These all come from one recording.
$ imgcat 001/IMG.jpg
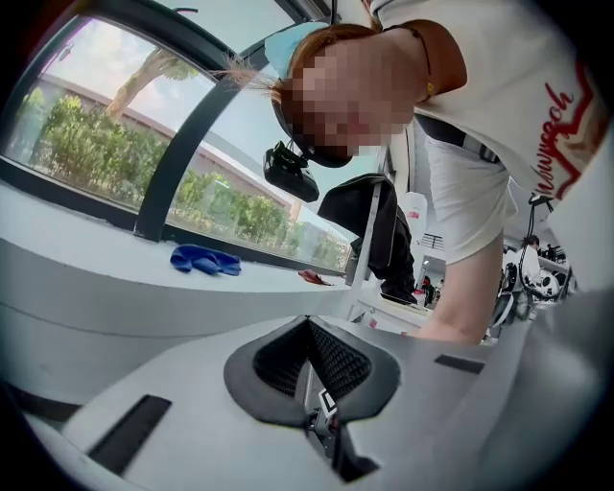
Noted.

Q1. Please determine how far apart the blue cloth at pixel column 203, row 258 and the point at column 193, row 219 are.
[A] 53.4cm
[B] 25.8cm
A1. B

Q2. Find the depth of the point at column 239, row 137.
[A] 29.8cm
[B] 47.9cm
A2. B

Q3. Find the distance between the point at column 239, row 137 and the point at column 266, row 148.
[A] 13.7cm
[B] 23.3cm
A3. A

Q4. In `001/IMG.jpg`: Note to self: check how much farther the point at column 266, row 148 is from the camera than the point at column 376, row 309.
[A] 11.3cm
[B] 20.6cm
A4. B

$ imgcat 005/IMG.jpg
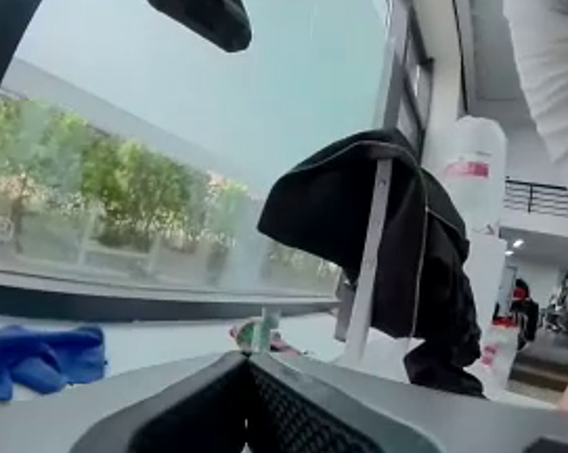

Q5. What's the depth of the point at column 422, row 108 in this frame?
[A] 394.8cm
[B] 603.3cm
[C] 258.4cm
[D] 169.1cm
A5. C

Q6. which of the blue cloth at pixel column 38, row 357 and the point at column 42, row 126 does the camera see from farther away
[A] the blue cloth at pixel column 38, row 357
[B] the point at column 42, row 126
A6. B

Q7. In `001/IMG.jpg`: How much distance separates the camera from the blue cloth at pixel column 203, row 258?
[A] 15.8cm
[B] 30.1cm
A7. B

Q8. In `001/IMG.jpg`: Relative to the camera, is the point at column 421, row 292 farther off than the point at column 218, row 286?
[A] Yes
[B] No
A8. A

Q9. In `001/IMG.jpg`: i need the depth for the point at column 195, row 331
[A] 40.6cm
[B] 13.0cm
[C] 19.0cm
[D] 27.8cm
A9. C

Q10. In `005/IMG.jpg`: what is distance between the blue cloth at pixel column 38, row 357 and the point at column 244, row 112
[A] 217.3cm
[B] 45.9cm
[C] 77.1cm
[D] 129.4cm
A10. C

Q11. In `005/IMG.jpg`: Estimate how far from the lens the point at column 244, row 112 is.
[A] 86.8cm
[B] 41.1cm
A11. A

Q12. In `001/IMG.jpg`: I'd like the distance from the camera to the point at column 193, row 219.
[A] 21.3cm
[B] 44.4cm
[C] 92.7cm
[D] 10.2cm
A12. B

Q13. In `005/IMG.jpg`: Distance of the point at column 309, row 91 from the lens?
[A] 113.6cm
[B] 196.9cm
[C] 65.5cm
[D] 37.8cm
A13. A

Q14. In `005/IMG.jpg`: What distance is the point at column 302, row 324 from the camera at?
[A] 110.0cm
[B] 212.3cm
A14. A

